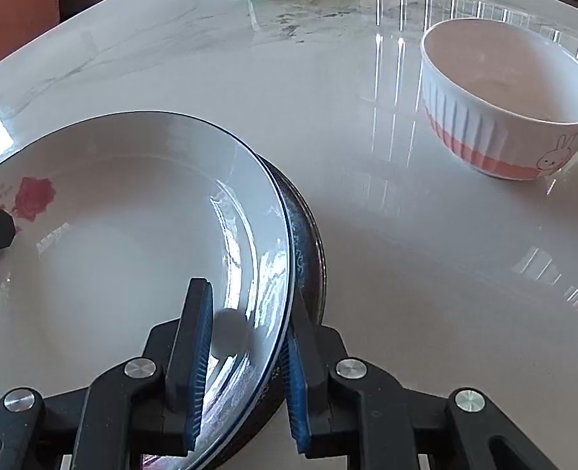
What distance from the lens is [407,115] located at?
25.4 centimetres

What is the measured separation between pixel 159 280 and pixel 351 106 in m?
0.181

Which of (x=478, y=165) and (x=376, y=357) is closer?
(x=376, y=357)

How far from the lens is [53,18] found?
5.282 ft

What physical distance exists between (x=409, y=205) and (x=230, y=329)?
12.3 cm

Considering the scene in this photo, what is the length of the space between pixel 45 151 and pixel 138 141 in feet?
0.160

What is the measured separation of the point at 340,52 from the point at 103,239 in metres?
0.252

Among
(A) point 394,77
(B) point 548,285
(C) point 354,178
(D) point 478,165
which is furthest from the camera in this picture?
(A) point 394,77

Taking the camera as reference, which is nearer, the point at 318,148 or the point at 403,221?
the point at 403,221

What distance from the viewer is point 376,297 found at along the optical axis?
177 mm

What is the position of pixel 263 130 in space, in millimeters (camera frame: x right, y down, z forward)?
(-16, -68, 253)

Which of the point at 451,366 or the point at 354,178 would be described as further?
the point at 354,178

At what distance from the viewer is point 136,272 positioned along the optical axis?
154 mm

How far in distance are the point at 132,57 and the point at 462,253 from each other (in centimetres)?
34.3

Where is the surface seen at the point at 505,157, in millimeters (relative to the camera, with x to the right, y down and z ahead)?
(111, -36, 178)

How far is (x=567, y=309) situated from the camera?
0.161m

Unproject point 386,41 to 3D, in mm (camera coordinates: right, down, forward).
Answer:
(92, -170, 320)

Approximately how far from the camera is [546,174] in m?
0.186

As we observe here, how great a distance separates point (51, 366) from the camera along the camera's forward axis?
0.133m

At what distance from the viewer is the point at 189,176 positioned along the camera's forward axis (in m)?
0.163

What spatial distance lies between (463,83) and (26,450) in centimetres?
27.8

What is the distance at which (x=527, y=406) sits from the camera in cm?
13.8

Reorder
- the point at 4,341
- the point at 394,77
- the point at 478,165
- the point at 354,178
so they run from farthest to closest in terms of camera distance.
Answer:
the point at 394,77, the point at 354,178, the point at 478,165, the point at 4,341
